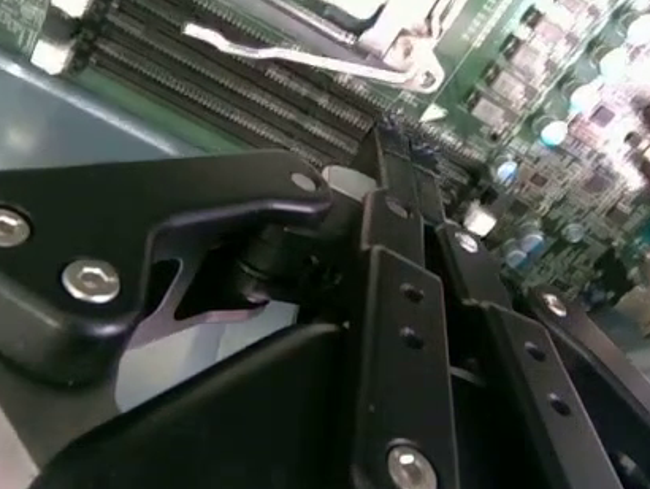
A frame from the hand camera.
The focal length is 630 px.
Where along the depth axis is the locking lever at x=302, y=59, counting from the camera? A rough figure will do. Answer: Approximately 8 inches.
Where along the depth axis is point x=536, y=145, counting from the camera? A rough figure will do. Answer: Approximately 8 inches.
Where along the depth axis is point x=490, y=234, counting from the camera? A rough figure will do. Answer: Approximately 9 inches.
Where along the depth axis is point x=7, y=81, counting from the camera? A rough figure will do. Answer: Approximately 8 inches.
Where along the depth axis is point x=373, y=367, counting from the camera? A rough figure will do. Answer: Approximately 3 inches.
Where along the depth axis is point x=400, y=280, counting from the camera? A rough figure will do. Answer: Approximately 4 inches.
From the camera, how far is point x=355, y=59? A rough figure will do. Answer: Approximately 8 inches.
